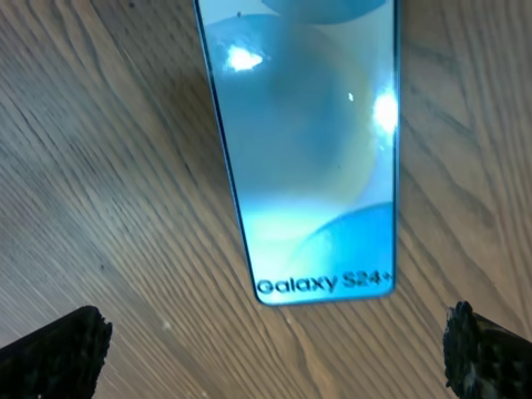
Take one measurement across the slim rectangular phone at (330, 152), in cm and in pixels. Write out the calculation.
Actual size ≈ 7.5 cm
Opposite edges: (224, 152), (397, 152)
Apparent size = 397 - 224 = 173 px
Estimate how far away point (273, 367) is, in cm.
23.0
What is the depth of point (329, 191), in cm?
16.5
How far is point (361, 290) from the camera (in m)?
0.190
